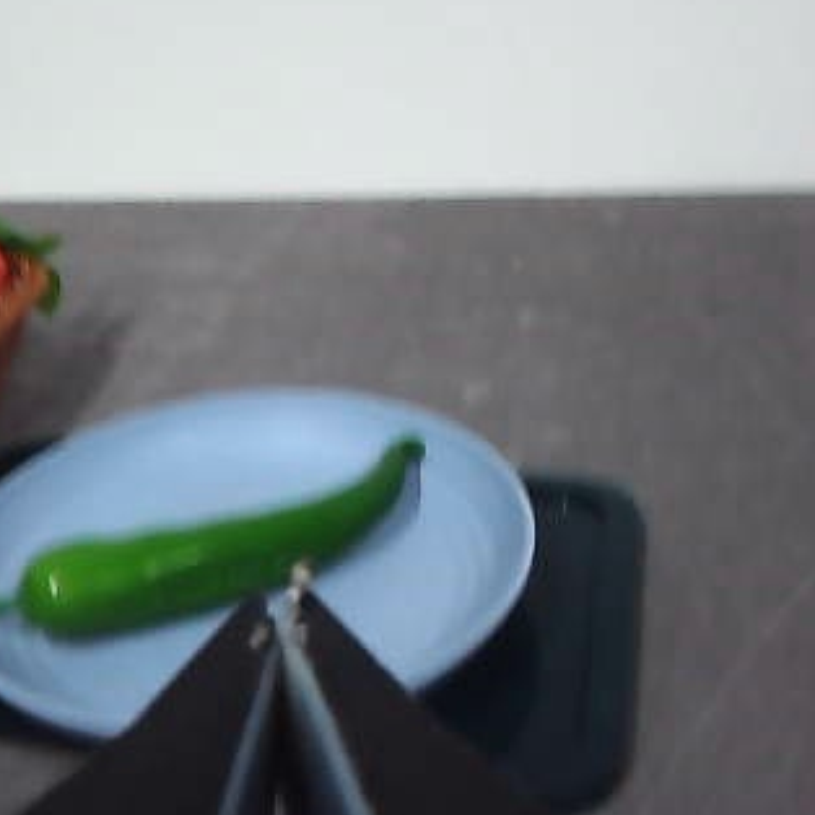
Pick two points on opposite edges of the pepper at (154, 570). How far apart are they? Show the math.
Real size ≈ 13.7 cm
Opposite edges: (20, 614), (400, 492)
Size in pixels = √((400 − 20)² + (614 − 492)²) = 399 px
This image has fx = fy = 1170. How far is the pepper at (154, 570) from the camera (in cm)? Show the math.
Depth = focal length × real size ÷ size in pixels = 1170 × 13.7 ÷ 399 = 40.2 cm
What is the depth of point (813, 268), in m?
0.599
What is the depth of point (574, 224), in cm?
68.3
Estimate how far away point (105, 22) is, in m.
0.754
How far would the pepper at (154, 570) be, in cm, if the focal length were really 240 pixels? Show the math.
Depth = focal length × real size ÷ size in pixels = 240 × 13.7 ÷ 399 = 8.2 cm
